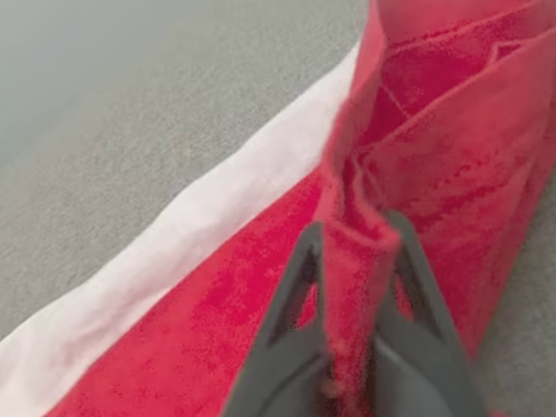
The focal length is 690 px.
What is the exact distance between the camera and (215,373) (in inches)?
6.42

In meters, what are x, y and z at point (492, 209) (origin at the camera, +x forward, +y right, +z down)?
(0.127, 0.040, 0.000)

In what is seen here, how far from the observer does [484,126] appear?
128mm

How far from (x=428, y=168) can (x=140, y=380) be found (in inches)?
3.52

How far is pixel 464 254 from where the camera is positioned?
126 mm

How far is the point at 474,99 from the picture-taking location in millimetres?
128

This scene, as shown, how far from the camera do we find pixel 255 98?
0.248 metres

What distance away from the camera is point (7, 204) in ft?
1.238

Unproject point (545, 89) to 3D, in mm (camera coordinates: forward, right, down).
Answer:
(131, 53, -23)

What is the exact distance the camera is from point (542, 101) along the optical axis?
131mm

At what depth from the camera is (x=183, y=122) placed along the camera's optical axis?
0.924 ft

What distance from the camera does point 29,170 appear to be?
0.387m

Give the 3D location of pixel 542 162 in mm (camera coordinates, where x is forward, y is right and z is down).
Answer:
(139, 55, -9)
